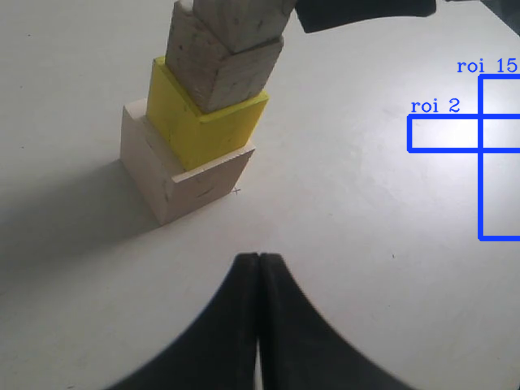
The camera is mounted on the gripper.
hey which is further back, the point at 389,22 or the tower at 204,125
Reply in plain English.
The farther one is the point at 389,22.

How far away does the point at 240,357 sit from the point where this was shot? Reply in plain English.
Close to 67 mm.

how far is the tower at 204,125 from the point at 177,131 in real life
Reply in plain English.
Roughly 32 mm.

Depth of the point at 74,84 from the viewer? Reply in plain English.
Its depth is about 413 mm.

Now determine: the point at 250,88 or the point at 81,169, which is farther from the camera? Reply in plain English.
The point at 81,169 is the more distant one.

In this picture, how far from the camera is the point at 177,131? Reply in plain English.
Looks like 283 mm.

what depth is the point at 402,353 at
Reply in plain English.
370 mm, roughly.

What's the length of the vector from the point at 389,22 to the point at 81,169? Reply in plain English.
Around 538 mm, point to point.

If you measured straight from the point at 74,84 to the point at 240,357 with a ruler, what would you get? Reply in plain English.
Around 411 mm.

